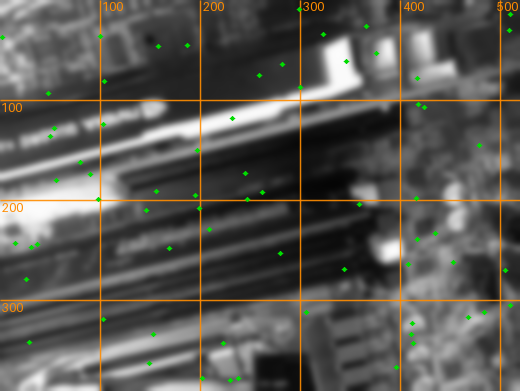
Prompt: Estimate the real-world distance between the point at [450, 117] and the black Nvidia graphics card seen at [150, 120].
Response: approx. 11.6 centimeters

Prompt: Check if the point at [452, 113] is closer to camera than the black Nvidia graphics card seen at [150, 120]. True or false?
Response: false

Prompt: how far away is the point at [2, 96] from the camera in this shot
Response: approx. 17.5 centimeters

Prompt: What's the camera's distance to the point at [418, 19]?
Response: approx. 14.5 centimeters

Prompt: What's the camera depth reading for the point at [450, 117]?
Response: approx. 19.2 centimeters

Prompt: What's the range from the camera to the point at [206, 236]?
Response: approx. 17.3 centimeters

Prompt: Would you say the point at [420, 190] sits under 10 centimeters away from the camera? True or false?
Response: false

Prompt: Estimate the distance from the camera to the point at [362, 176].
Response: approx. 18.7 centimeters

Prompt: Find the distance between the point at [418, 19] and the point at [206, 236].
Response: approx. 8.3 centimeters

